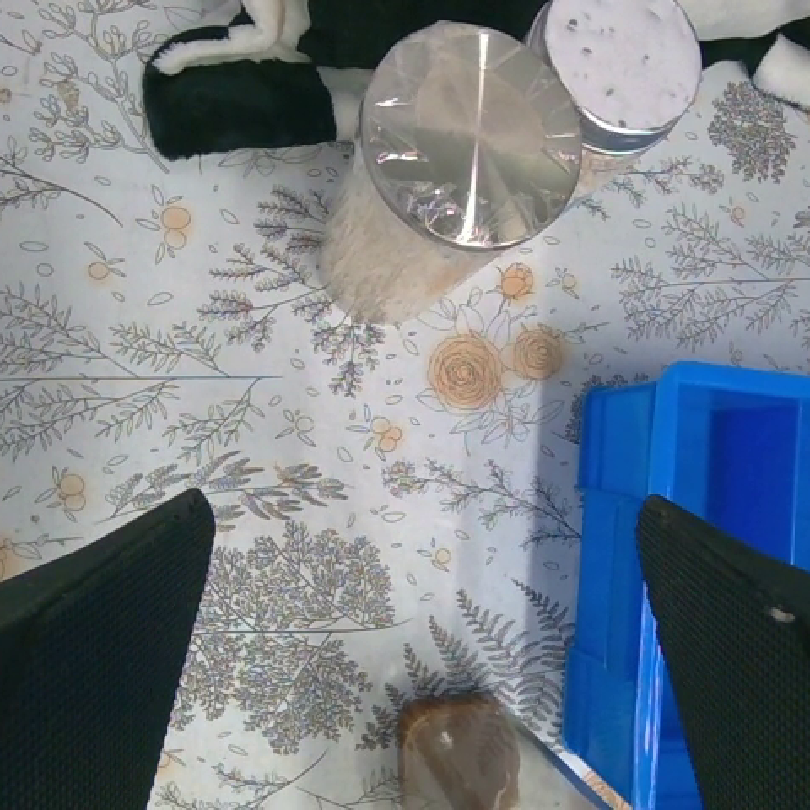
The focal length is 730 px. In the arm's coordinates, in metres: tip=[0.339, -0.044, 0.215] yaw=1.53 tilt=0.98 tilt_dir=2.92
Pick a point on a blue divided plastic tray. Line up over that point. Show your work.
Blue divided plastic tray: pixel (734, 429)
Going straight down, the gripper lands at: (318, 487)
Error right in the picture ≈ 0.217 m
Error up in the picture ≈ 0.031 m
Picture right, in the arm's axes = (cos(yaw), sin(yaw)) = (cos(1.53), sin(1.53)) = (0.041, 0.999)
Picture up, in the arm's axes = (-sin(yaw), cos(yaw)) = (-0.999, 0.041)
Move = error right · picture right + error up · picture up = 0.217 · (0.041, 0.999) + 0.031 · (-0.999, 0.041) = (-0.022, 0.218) m
Target = tip + move = (0.339, -0.044) + (-0.022, 0.218) = (0.317, 0.174) m
Distance to move = √((-0.022)² + 0.218²) = 0.219 m
Lined up before the move (within 0.02 m)? 0.219 ≥ 0.02, so no
